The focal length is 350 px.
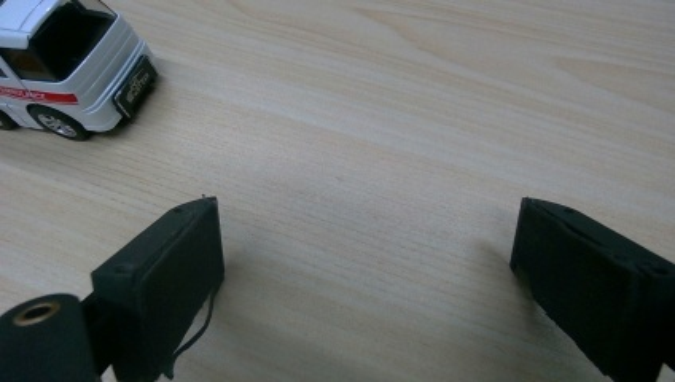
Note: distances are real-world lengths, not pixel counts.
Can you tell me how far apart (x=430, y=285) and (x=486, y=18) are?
5.01 inches

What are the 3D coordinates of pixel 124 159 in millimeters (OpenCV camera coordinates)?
(-73, -11, 119)

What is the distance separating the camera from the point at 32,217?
4.28 inches

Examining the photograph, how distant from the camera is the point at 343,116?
128 mm

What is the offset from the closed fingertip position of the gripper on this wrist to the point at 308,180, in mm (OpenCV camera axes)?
(-18, -12, 3)

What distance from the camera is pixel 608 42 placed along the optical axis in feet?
0.489

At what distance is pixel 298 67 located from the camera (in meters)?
0.141

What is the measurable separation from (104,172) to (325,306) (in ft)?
0.287

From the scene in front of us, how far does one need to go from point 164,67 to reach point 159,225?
3.89 inches

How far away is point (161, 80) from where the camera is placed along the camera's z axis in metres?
0.137

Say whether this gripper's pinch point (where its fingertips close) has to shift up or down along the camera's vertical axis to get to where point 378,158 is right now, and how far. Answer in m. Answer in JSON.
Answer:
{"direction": "up", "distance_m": 0.020}

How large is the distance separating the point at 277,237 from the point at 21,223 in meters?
0.081

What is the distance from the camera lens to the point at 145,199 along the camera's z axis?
0.112 meters

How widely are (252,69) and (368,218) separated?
0.080 metres

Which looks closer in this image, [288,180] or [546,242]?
[546,242]

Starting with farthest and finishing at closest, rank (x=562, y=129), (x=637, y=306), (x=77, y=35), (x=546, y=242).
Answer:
1. (x=562, y=129)
2. (x=77, y=35)
3. (x=546, y=242)
4. (x=637, y=306)

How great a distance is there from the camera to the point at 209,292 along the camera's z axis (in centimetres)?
7.9

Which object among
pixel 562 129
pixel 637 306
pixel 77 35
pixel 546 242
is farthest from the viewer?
pixel 562 129

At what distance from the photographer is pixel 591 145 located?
12.3 centimetres

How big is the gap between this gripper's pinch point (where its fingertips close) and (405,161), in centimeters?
2.5

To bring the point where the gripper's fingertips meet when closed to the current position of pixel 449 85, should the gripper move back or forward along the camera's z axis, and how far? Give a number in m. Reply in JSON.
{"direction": "forward", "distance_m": 0.024}

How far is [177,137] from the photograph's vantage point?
123 millimetres

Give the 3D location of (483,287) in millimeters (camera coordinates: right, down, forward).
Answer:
(42, 27, 99)

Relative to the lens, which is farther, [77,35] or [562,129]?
[562,129]

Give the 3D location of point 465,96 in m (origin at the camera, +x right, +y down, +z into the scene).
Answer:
(0.050, -0.037, 0.134)

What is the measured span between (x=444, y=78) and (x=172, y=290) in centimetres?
12.3

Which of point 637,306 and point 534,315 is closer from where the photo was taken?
point 637,306
